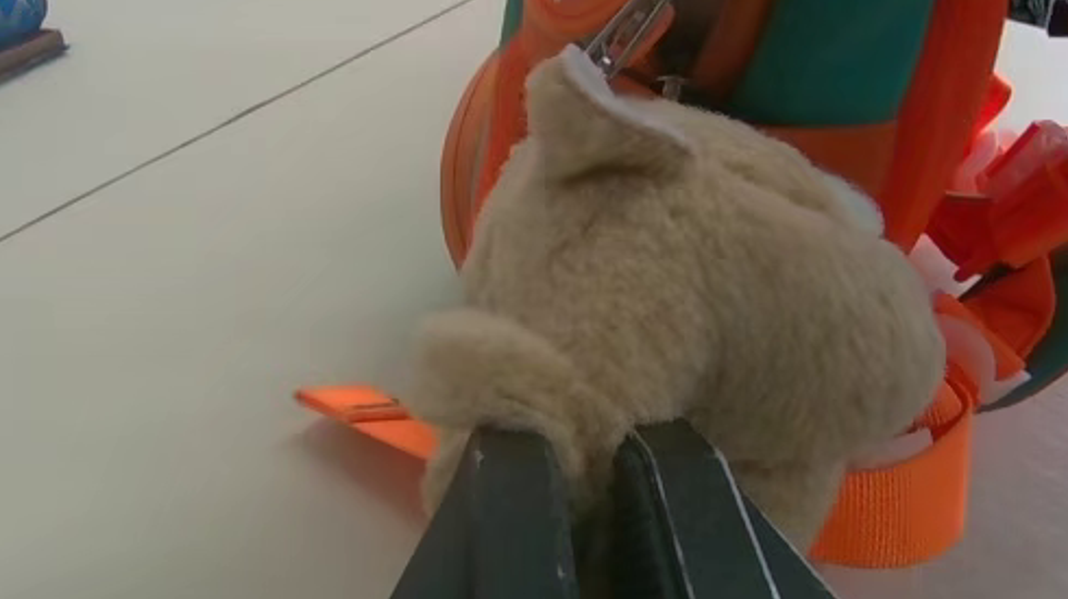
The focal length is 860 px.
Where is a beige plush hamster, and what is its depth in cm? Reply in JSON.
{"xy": [702, 310], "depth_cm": 9.3}
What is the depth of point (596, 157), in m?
0.097
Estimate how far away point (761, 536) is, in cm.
7.0
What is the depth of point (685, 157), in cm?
9.7
